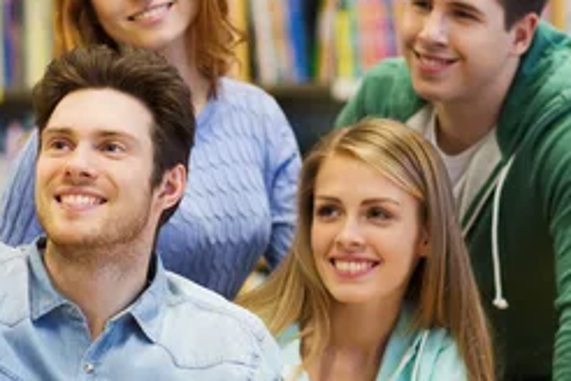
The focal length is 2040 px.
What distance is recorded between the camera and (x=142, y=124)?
2.46m

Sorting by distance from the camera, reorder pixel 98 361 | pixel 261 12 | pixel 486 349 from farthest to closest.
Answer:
pixel 261 12, pixel 486 349, pixel 98 361

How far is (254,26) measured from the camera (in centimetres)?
593

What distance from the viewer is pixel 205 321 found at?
2.46m

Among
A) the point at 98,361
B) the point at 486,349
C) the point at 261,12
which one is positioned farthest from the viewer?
the point at 261,12

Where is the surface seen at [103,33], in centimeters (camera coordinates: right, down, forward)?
(-28, -24, 311)

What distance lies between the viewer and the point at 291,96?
6079 millimetres

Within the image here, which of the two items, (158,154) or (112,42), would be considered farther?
(112,42)

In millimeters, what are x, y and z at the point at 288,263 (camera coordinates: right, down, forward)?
(5, 106, 2967)

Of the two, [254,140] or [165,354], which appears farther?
[254,140]

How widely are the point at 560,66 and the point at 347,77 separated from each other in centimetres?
273

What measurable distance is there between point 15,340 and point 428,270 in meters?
0.74

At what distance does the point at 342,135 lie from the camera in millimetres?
2942

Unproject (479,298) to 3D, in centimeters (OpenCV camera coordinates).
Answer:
(29, 16, 302)

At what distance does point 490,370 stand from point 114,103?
751mm

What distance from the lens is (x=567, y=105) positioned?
3032mm

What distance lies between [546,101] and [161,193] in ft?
2.65

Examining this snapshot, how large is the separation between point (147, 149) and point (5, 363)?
0.31 m

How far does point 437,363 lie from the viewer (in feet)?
9.40

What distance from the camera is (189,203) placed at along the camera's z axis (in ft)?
9.96

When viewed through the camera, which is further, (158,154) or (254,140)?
(254,140)

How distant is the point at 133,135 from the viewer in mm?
2442

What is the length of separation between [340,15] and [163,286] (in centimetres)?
346
